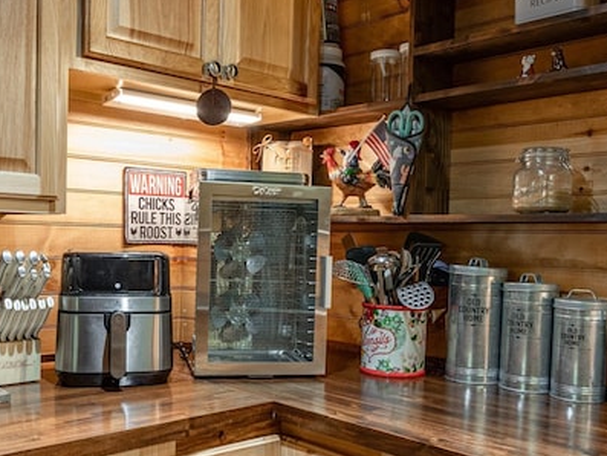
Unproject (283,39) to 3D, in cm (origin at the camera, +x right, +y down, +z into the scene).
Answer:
(-6, -54, 194)

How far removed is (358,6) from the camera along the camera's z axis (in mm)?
2216

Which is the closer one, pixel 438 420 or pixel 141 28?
pixel 438 420

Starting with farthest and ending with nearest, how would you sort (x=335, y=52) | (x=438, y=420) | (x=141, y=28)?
1. (x=335, y=52)
2. (x=141, y=28)
3. (x=438, y=420)

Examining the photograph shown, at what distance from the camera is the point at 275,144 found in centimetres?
220

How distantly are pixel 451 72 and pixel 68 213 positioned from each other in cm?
117

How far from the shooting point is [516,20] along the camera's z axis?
5.56 ft

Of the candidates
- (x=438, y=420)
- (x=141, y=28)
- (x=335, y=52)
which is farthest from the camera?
(x=335, y=52)

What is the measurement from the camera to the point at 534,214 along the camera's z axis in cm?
164

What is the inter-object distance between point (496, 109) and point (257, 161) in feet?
2.63

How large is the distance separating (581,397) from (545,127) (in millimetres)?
691

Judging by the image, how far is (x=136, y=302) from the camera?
159 cm

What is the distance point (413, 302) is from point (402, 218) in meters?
0.23

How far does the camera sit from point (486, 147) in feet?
6.32

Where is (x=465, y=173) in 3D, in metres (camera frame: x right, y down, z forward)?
(0.46, -0.16, 1.98)

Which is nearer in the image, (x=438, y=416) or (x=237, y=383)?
(x=438, y=416)

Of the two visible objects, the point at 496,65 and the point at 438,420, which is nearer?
the point at 438,420

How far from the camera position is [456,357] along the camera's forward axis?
1.78 metres

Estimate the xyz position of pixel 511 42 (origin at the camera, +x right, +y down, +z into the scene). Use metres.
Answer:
(0.52, -0.47, 1.75)

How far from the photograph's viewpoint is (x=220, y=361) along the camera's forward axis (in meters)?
1.72

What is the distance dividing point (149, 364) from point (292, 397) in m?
0.35

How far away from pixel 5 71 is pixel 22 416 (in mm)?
729

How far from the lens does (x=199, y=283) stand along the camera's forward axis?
5.62 feet
